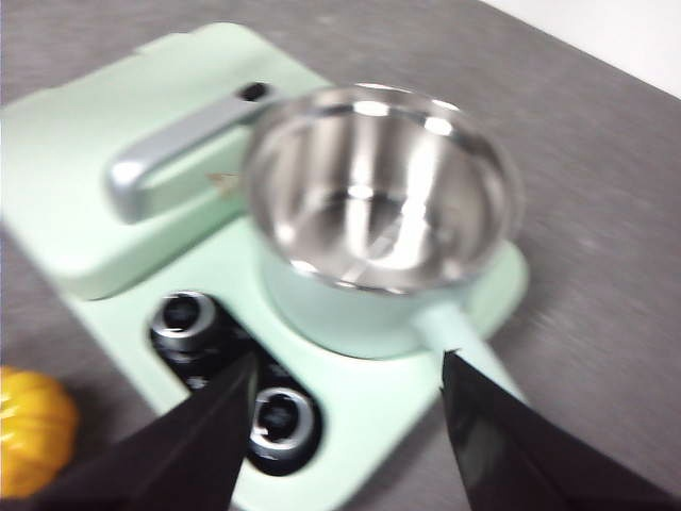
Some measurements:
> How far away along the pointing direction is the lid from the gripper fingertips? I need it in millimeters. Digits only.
248
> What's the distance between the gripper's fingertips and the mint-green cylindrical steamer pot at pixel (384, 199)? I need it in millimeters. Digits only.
223
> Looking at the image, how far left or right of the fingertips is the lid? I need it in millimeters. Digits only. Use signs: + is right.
-202
